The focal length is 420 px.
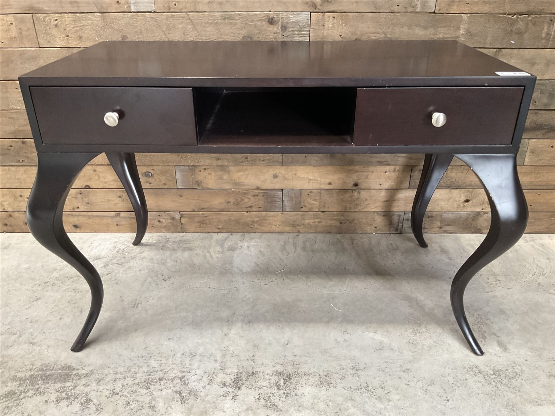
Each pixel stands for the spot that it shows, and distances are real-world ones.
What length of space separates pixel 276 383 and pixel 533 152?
1.29 metres

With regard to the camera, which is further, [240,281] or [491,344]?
[240,281]

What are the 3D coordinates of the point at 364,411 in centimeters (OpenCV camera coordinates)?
(22, 50, 103)

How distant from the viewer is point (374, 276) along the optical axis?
1.52 meters

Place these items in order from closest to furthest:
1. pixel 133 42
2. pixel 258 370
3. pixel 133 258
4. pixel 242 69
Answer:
pixel 242 69
pixel 258 370
pixel 133 42
pixel 133 258

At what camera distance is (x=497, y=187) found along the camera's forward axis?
1002 mm

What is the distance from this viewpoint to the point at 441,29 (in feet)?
4.59

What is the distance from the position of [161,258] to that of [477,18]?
4.62 feet

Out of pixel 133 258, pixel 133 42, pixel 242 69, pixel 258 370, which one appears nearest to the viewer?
pixel 242 69

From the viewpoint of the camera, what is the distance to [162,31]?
1413 mm

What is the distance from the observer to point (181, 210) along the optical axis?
1.75m

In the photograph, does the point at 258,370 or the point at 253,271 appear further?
the point at 253,271

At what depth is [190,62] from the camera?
104 centimetres

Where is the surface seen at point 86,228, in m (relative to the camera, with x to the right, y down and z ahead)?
(-0.82, 0.09, 1.79)

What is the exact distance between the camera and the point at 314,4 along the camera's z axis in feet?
4.51

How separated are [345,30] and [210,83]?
28.4 inches

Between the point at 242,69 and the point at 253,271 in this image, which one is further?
the point at 253,271

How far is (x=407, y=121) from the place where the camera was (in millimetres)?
936

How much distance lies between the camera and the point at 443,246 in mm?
1699

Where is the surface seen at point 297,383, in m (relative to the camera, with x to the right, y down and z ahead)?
(0.05, 0.46, 1.11)

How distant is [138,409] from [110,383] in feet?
0.40

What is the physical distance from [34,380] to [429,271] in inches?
51.3

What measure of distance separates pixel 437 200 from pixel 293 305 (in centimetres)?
77
